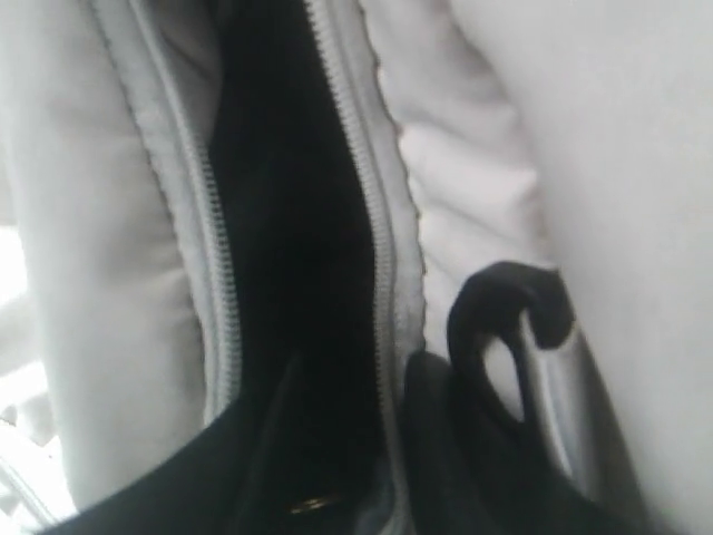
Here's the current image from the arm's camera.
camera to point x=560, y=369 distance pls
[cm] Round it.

8

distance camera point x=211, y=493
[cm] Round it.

7

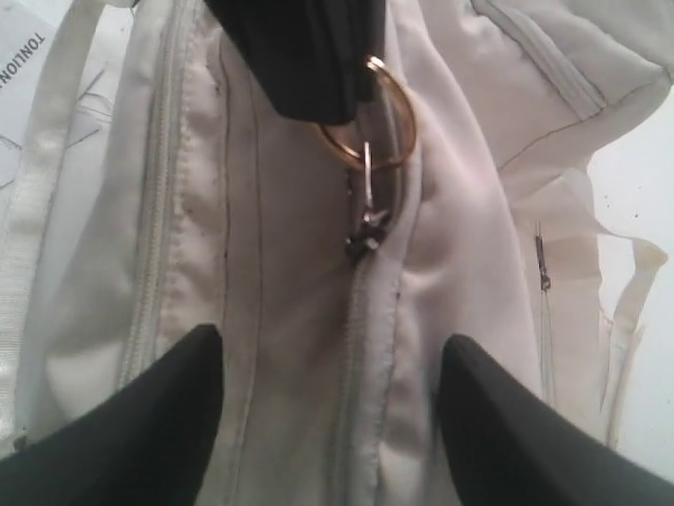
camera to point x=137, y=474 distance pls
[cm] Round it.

7

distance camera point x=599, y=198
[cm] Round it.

50

